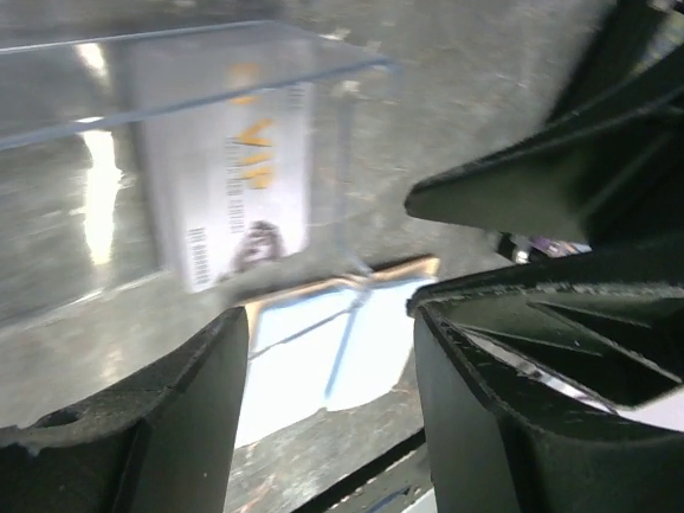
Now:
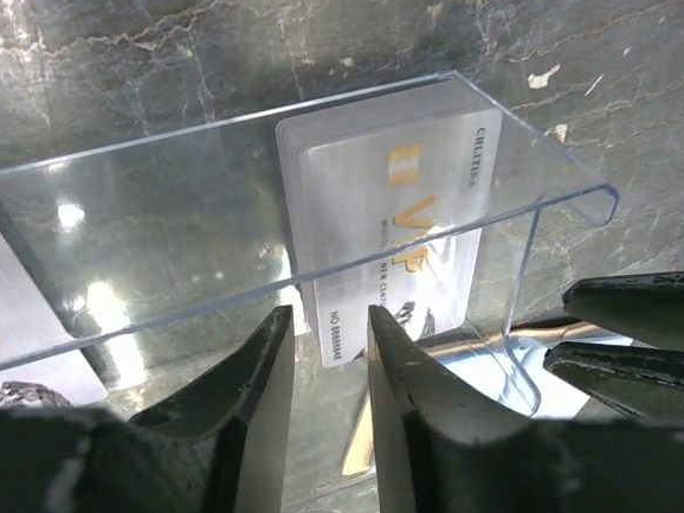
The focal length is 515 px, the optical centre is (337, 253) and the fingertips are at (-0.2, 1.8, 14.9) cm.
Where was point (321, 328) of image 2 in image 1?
[181, 246]
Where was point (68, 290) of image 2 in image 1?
out of view
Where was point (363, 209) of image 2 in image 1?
[209, 127]
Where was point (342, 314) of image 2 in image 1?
[199, 231]
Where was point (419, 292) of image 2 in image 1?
[261, 211]
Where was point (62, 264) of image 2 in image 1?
out of view
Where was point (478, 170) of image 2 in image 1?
[298, 94]
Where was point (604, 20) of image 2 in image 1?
out of view
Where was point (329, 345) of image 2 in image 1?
[192, 267]
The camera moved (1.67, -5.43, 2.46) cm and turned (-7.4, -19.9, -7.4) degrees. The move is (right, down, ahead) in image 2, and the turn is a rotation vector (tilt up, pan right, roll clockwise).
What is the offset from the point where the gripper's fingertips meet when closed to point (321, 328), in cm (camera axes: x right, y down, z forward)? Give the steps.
In image 1: (181, 246)
Lens distortion: small
Without the rotation = (181, 246) rotated by (7.4, 19.9, 7.4) degrees = (370, 172)
Disparity in y = 172 - 328 = -156 px
Pixels from centre = 172 - 253 = -81 px
Depth = (focal length * move down - pixels from centre * move ahead) / disparity = (515 * (-5.43) - (-81) * 2.46) / (-156) = (-2796.45 - (-199.26)) / (-156) = -2597.19 / (-156) = 16.6 cm
Right of the camera = (x - centre x) * depth / focal length = (321 - 337) * 16.6 / 515 = -0.5 cm
Down from the camera = (y - centre y) * depth / focal length = (328 - 253) * 16.6 / 515 = 2.4 cm
Offset = (right, down, depth) - fingertips = (-0.5, 2.4, 16.6) - (-0.2, 1.8, 14.9) = (-0.3, 0.6, 1.7) cm
Would closing now pinch that exact spot? maybe
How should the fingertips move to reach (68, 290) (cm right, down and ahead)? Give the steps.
In image 1: out of view, so can't triangulate
Estimated depth ≈ 15.0 cm
Right of the camera = (x - centre x) * depth / focal length = (68 - 337) * 15.0 / 515 = -7.8 cm
Down from the camera = (y - centre y) * depth / focal length = (290 - 253) * 15.0 / 515 = 1.1 cm
Offset = (right, down, depth) - fingertips = (-7.8, 1.1, 15.0) - (-0.2, 1.8, 14.9) = (-7.6, -0.7, 0.1) cm
Would closing now pinch that exact spot? no
